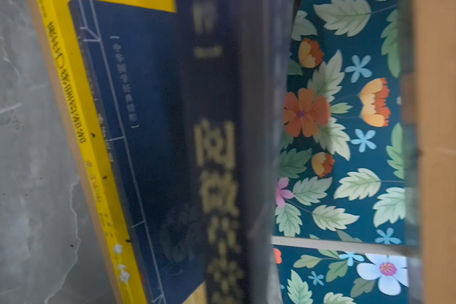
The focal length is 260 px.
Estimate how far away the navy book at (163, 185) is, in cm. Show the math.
Physical size: about 18.3 cm
Opposite edges: (121, 4), (190, 295)
Size in the image = sqrt((190 - 121)^2 + (295 - 4)^2) = 299 px
Distance = focal length * physical size / size in the image = 260 * 18.3 / 299 = 15.9 cm
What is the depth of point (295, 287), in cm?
50.2
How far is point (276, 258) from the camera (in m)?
0.49
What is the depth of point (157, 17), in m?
0.17
